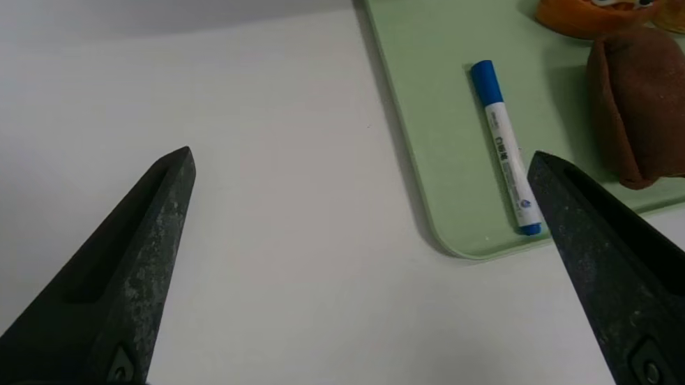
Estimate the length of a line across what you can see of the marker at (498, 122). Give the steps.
Real span ≈ 14.4 cm
Endpoints: (479, 62), (534, 234)
Apparent span = √((534 − 479)² + (234 − 62)²) = 181 px
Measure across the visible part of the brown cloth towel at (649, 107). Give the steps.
Real span ≈ 11.7 cm
Endpoints: (624, 32), (672, 176)
Apparent span = √((672 − 624)² + (176 − 32)²) = 152 px
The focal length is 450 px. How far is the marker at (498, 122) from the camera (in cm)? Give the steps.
Distance from the camera = focal length × real span / apparent span = 450 × 14.4 / 181 = 35.8 cm
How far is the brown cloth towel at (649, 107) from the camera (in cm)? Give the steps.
Distance from the camera = focal length × real span / apparent span = 450 × 11.7 / 152 = 34.6 cm
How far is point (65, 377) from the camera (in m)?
0.06
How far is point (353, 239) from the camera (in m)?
0.33
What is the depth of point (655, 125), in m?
0.33
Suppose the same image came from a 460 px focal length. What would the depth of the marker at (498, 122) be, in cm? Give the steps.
Distance from the camera = focal length × real span / apparent span = 460 × 14.4 / 181 = 36.6 cm
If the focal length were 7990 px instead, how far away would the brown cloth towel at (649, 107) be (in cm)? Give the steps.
Distance from the camera = focal length × real span / apparent span = 7990 × 11.7 / 152 = 615.0 cm
